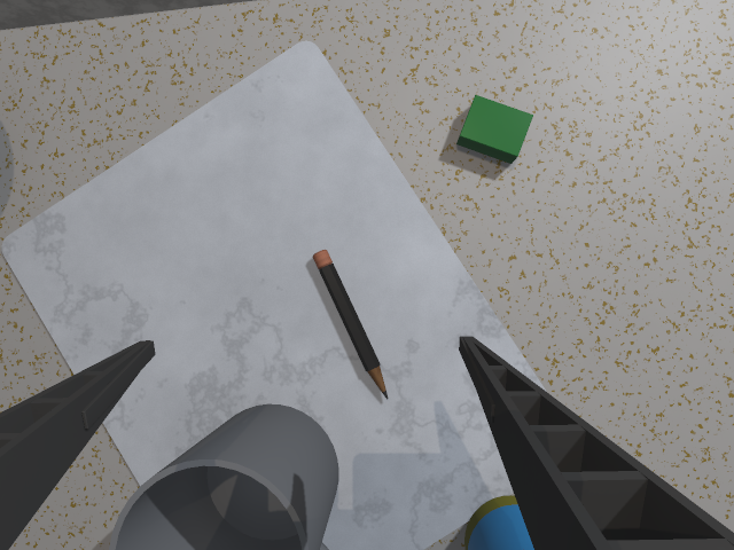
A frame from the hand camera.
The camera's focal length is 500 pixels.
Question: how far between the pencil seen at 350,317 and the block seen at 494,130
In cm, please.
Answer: Roughly 15.3 centimetres.

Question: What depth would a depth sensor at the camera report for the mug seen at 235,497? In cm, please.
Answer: Roughly 33.2 centimetres.

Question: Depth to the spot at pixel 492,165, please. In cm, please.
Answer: Roughly 33.8 centimetres.

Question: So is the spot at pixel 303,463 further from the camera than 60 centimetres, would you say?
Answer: No.

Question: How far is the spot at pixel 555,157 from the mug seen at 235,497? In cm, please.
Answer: Roughly 31.3 centimetres.

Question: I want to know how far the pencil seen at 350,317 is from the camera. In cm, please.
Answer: Roughly 32.7 centimetres.

